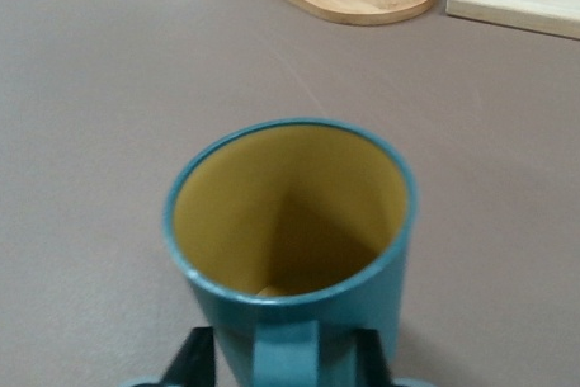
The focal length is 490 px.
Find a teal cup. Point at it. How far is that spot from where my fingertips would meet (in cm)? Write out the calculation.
Where the fingertips would meet: at (282, 372), depth ≈ 16.4 cm
Teal cup: at (288, 218), depth ≈ 21.9 cm
Ahead = object depth − fingertip depth = 21.9 − 16.4 = 5.5 cm
Right of the fingertips ≈ -0.1 cm
Down from the fingertips ≈ -4.8 cm
Total distance = √(ahead² + right² + down²) = √(5.5² + (-0.1)² + (-4.8)²) = 7.3 cm
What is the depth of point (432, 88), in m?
0.37
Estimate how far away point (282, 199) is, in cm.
21.0
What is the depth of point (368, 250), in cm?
22.1
